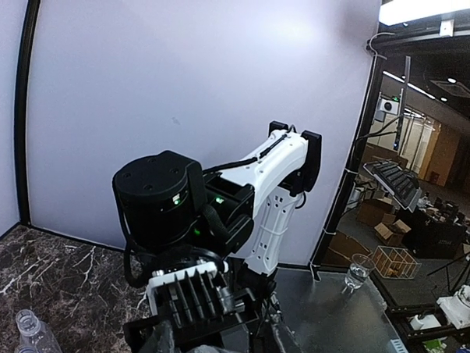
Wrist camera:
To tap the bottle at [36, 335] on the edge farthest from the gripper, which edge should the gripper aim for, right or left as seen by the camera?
left

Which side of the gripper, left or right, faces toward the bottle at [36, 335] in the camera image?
left

